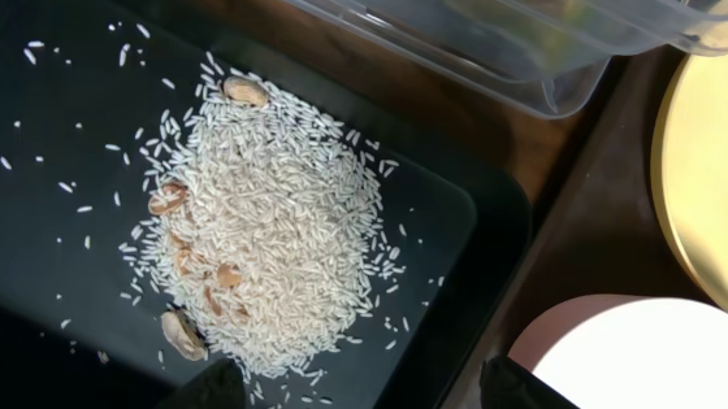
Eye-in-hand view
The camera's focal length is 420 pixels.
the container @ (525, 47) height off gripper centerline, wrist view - Up by 6.4 cm
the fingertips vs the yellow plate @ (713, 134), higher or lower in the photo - Lower
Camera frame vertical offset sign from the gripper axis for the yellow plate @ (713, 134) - Up
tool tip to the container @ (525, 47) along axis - 12.8 cm
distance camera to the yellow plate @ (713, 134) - 20.3 cm
